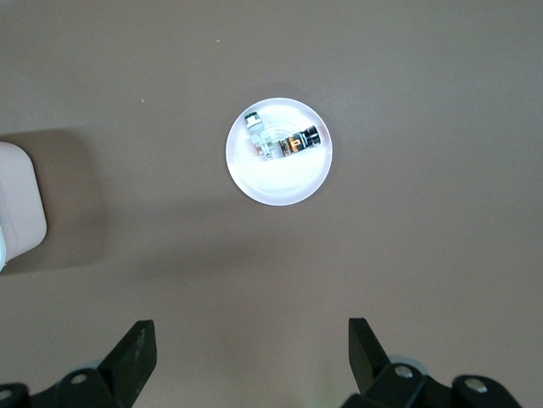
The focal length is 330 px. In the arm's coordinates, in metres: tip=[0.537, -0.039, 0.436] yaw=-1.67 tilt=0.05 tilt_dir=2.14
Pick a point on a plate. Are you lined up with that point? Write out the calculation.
Plate: pixel (283, 180)
Going straight down, the gripper lands at: (275, 203)
Error right in the image ≈ 0.015 m
Error up in the image ≈ 0.040 m
Image right, in the arm's axes = (cos(yaw), sin(yaw)) = (cos(-1.67), sin(-1.67)) = (-0.099, -0.995)
Image up, in the arm's axes = (-sin(yaw), cos(yaw)) = (0.995, -0.099)
Move = error right × image right + error up × image up = 0.015 × (-0.099, -0.995) + 0.040 × (0.995, -0.099) = (0.038, -0.019) m
New position = tip + move = (0.537, -0.039) + (0.038, -0.019) = (0.575, -0.058) m
Distance to move = √(0.038² + (-0.019)²) = 0.042 m
Lined up (within 0.02 m)? 0.042 ≥ 0.02, so no
